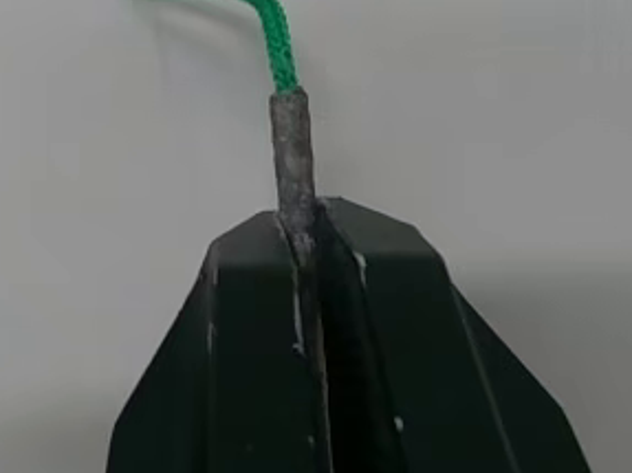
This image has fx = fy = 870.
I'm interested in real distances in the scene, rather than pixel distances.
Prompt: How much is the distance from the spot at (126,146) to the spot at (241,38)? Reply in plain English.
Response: The estimated distance from the spot at (241,38) to the spot at (126,146) is 2.3 cm.

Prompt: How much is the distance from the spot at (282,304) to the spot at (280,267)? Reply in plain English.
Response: The estimated distance from the spot at (280,267) to the spot at (282,304) is 0.5 cm.

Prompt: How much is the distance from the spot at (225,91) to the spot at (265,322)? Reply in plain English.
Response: The estimated distance from the spot at (265,322) to the spot at (225,91) is 5.9 cm.

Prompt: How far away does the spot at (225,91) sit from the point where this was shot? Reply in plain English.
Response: The camera sees the spot at (225,91) at a depth of 12.3 cm.

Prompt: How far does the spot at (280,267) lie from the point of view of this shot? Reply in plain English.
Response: Measured from the camera, the spot at (280,267) is 7.8 cm away.

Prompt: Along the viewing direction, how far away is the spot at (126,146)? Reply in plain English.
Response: The distance from the camera to the spot at (126,146) is 12.2 cm.

